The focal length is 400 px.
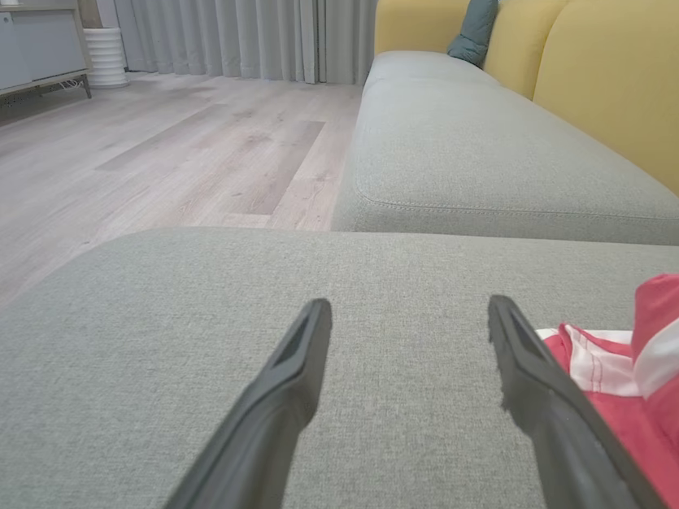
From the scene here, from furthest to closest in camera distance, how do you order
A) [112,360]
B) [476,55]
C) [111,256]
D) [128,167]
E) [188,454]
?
[476,55]
[128,167]
[111,256]
[112,360]
[188,454]

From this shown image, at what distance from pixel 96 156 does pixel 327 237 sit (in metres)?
1.70

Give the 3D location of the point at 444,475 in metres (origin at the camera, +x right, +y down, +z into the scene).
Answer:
(0.047, 0.100, 0.169)

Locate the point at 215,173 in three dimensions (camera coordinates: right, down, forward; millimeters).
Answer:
(-458, -302, 1605)

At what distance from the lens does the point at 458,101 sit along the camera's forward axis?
1.00m

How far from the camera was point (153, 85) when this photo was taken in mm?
3181

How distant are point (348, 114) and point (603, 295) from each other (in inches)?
95.70

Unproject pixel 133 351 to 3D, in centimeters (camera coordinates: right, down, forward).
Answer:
(-12.3, 5.9, 25.8)

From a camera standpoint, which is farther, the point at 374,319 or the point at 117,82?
the point at 117,82

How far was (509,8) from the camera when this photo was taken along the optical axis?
5.816 ft

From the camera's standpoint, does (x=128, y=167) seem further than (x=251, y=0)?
No

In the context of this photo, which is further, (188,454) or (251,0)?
(251,0)

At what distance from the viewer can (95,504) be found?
0.580 feet

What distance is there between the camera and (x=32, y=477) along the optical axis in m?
0.19

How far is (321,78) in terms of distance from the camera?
3.55 metres

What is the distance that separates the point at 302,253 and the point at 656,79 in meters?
0.83

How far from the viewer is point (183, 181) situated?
5.013ft

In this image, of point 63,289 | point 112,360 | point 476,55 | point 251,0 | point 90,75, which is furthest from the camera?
point 251,0

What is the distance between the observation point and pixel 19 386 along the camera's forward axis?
9.54 inches

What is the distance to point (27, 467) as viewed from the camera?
0.20 m

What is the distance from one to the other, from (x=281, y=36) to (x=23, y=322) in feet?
11.81

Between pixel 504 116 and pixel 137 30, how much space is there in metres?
3.65

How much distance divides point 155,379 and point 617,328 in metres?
0.29
